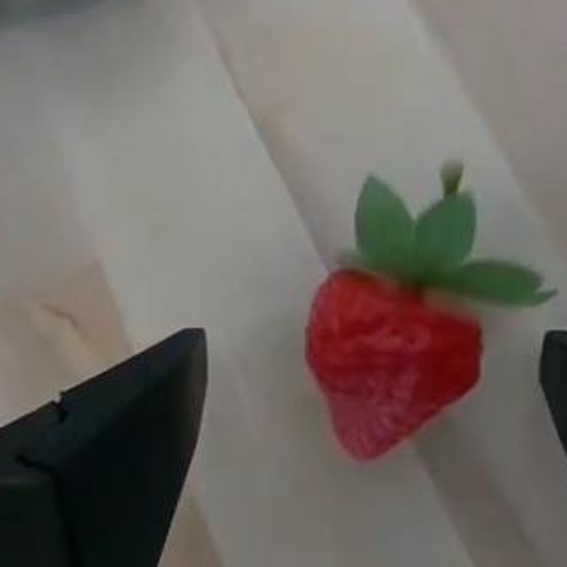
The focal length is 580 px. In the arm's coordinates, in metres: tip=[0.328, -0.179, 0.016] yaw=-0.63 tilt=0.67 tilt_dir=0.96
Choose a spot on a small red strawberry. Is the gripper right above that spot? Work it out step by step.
Small red strawberry: pixel (394, 351)
Spot straight below the gripper: (377, 353)
Gap right in the image ≈ 0.003 m
Gap up in the image ≈ -0.002 m
Image right, in the arm's axes = (cos(yaw), sin(yaw)) = (cos(-0.63), sin(-0.63)) = (0.808, -0.589)
Image up, in the arm's axes = (-sin(yaw), cos(yaw)) = (0.589, 0.808)
Move = gap right × image right + gap up × image up = 0.003 × (0.808, -0.589) + (-0.002) × (0.589, 0.808) = (0.001, -0.003) m
New position = tip + move = (0.328, -0.179) + (0.001, -0.003) = (0.329, -0.182) m
Distance to move = √(0.001² + (-0.003)²) = 0.003 m
Lined up (within 0.02 m)? 0.003 < 0.02, so yes
